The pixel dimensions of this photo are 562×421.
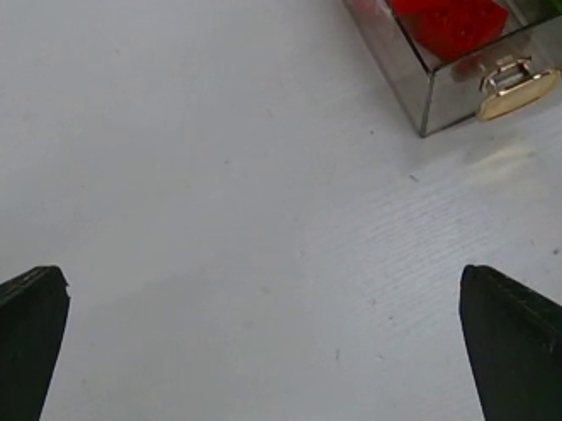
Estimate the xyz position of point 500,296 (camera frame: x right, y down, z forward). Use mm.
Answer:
(41, 16, 124)

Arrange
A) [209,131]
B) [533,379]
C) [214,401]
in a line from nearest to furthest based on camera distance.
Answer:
[533,379]
[214,401]
[209,131]

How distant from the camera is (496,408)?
125 mm

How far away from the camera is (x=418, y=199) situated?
0.32 meters

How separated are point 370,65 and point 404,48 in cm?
5.8

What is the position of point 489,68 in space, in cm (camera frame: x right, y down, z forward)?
(9.1, -6.1, 28.7)

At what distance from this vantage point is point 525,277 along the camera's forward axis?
30.1 cm

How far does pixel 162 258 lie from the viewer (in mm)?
325

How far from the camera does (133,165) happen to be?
34.4 centimetres

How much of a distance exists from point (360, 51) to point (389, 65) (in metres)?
0.03

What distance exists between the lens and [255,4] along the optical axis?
0.37 metres

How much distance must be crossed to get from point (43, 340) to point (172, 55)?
0.25 metres

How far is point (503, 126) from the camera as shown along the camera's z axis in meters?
0.33

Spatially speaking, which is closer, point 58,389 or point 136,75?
point 58,389

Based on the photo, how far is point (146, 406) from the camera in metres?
0.30

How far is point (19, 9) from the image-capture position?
1.265 feet

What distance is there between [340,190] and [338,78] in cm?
6.2

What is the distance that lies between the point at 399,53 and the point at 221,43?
0.354ft

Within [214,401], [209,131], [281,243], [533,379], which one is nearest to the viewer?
[533,379]

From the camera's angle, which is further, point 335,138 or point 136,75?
point 136,75

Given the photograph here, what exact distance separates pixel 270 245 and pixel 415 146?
0.09m

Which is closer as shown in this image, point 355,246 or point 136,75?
point 355,246

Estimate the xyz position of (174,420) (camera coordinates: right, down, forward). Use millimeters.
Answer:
(-48, 94, 299)
